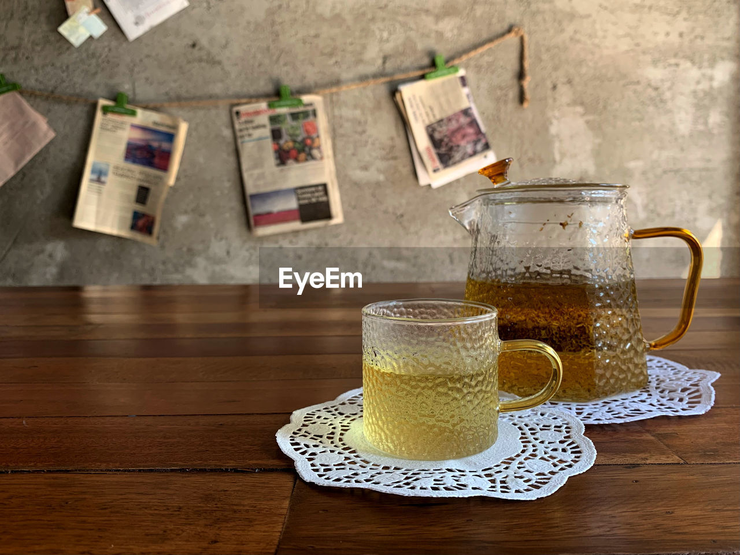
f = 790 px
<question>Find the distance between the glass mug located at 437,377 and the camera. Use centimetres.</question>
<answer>about 40.6 cm</answer>
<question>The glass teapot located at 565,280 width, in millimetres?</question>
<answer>about 164 mm</answer>
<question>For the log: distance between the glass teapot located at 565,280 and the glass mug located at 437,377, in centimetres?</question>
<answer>about 12.6 cm</answer>
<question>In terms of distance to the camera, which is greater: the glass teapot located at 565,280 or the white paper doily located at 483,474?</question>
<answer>the glass teapot</answer>
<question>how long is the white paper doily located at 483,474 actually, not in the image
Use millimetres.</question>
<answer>about 159 mm</answer>
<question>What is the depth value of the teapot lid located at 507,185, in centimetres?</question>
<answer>about 49.7 cm</answer>
